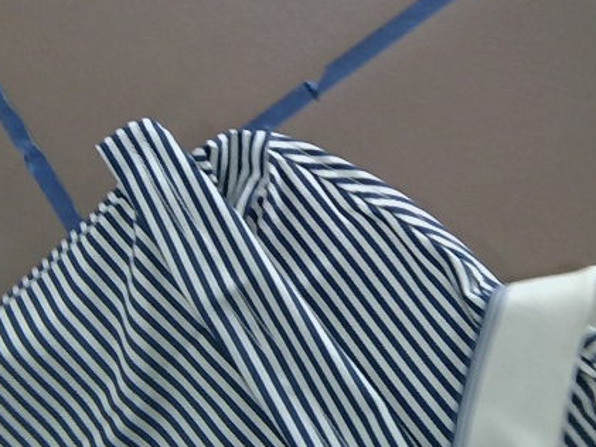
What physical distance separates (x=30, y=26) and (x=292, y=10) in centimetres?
13.1

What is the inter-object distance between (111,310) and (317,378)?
0.096m

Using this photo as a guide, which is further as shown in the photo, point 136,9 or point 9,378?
point 136,9

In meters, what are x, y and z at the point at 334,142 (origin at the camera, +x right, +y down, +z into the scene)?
(0.016, -0.036, 0.287)

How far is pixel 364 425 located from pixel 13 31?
24.8 centimetres

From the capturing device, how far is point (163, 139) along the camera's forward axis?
28.3cm

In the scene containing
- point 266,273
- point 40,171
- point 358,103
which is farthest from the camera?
point 40,171

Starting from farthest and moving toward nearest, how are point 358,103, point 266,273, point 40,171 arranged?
1. point 40,171
2. point 358,103
3. point 266,273

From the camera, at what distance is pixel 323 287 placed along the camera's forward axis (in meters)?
0.275

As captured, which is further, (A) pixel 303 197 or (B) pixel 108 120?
(B) pixel 108 120

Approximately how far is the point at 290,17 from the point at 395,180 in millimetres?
90

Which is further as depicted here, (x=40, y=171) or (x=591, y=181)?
(x=40, y=171)

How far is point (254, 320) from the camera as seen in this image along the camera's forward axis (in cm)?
26.4

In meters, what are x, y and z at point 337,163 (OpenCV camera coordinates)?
(0.017, -0.026, 0.282)

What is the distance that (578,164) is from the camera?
0.268 meters

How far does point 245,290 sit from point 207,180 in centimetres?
5.0

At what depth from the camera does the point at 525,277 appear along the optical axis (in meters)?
0.265

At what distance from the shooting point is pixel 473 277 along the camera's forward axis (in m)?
0.262

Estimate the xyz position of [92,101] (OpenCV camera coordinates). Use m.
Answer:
(-0.097, -0.058, 0.309)

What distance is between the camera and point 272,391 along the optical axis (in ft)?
0.856

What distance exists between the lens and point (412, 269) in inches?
10.58

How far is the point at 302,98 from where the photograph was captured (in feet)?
0.958

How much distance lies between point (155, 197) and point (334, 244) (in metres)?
0.079
